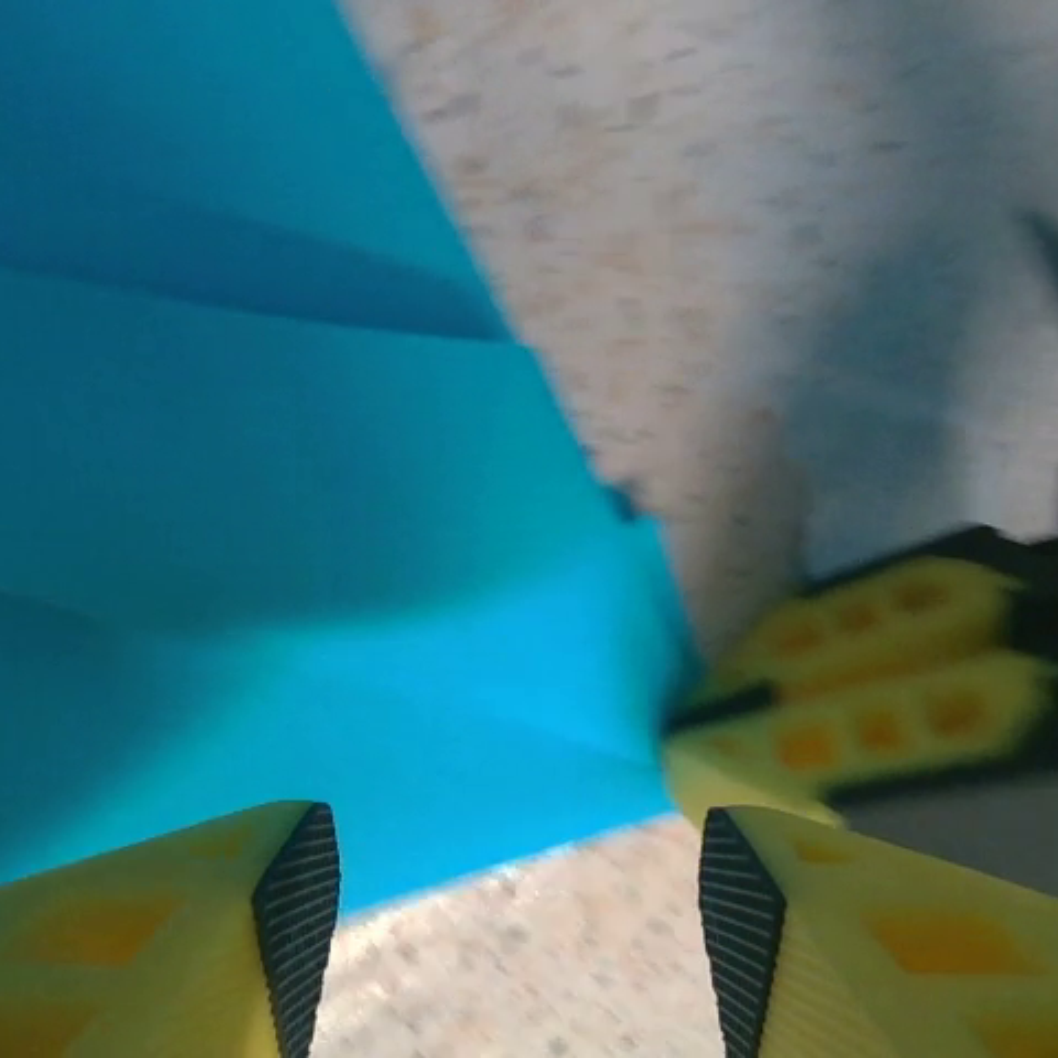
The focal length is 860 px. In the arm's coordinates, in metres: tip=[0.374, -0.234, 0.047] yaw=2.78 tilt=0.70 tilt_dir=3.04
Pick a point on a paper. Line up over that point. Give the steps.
Paper: pixel (177, 488)
Spot straight below the gripper: (362, 716)
Gap right in the picture ≈ -0.021 m
Gap up in the picture ≈ 0.036 m
Picture right, in the arm's axes = (cos(yaw), sin(yaw)) = (cos(2.78), sin(2.78)) = (-0.935, 0.354)
Picture up, in the arm's axes = (-sin(yaw), cos(yaw)) = (-0.354, -0.935)
Move = gap right × picture right + gap up × picture up = -0.021 × (-0.935, 0.354) + 0.036 × (-0.354, -0.935) = (0.007, -0.041) m
New position = tip + move = (0.374, -0.234) + (0.007, -0.041) = (0.381, -0.275) m
Length of the move = √(0.007² + (-0.041)²) = 0.042 m
Lined up before moving (within 0.02 m)? 0.042 ≥ 0.02, so no
